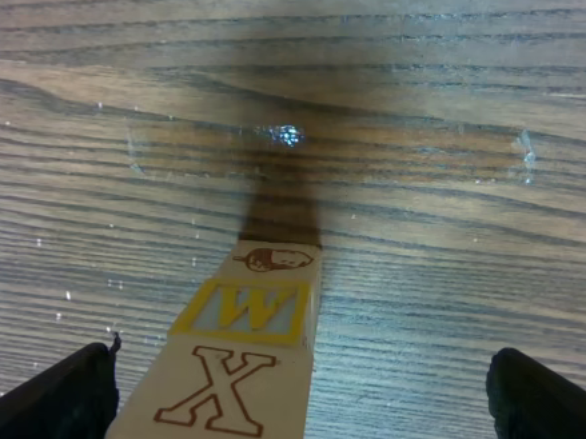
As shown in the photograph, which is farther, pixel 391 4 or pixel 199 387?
pixel 391 4

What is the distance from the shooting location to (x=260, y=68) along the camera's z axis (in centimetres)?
13.4

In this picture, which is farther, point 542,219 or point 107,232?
point 107,232

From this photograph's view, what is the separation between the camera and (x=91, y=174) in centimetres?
15.3

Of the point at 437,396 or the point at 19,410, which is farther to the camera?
the point at 437,396

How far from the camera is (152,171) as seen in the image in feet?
0.490

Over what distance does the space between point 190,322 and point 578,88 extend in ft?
0.416

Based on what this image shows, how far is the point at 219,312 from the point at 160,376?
0.026m

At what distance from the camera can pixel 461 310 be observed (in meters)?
0.150

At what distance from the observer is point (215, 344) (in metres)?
0.091

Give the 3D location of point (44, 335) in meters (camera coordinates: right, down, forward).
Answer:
(-0.099, 0.046, 0.177)

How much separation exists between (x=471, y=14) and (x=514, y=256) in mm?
78

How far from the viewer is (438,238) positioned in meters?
0.143

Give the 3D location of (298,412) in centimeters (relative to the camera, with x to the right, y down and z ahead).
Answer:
(0.1, 3.3, 7.4)

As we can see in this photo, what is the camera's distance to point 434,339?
15.5 cm

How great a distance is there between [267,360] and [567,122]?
11.3 cm

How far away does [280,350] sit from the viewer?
0.090 metres

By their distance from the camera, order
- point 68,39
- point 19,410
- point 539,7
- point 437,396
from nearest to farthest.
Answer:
point 19,410
point 539,7
point 68,39
point 437,396

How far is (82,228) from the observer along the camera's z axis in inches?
6.30

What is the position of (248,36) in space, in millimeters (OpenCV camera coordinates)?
(-13, -56, 132)

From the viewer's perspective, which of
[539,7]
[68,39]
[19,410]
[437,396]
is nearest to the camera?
[19,410]

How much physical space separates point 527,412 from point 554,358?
0.087m

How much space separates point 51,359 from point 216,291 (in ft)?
0.357
